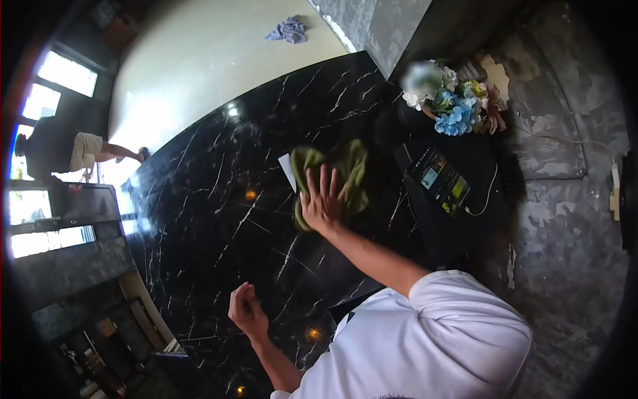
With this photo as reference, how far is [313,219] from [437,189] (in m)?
0.342

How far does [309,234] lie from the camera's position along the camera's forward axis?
595mm

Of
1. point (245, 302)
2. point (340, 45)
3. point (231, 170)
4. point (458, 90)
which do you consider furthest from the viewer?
point (340, 45)

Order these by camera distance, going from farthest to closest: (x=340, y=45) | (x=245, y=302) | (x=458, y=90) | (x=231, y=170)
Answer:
(x=340, y=45), (x=231, y=170), (x=458, y=90), (x=245, y=302)

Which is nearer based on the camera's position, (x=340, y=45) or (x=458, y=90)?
(x=458, y=90)

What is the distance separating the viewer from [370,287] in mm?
596

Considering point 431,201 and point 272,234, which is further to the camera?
point 272,234

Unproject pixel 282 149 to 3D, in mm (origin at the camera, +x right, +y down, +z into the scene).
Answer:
(-123, -159, 586)

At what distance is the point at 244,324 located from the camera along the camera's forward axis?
1.142ft

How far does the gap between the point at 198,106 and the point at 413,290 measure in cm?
192.5

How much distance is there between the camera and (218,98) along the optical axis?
1.401 meters

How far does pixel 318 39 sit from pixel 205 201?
185.1cm

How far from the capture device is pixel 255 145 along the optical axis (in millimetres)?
590

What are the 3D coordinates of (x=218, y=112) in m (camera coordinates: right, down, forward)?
(-0.366, -0.314, 0.590)

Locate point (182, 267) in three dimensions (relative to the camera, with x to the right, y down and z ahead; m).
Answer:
(-0.529, 0.240, 0.603)

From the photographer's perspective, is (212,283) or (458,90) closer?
(458,90)

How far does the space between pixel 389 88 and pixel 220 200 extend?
0.669 metres

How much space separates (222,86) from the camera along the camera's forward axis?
1439mm

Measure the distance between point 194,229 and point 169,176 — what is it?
23.0 cm

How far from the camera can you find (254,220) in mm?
594

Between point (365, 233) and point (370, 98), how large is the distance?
42.8 cm

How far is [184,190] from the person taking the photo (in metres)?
0.598

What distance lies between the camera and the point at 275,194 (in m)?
0.589
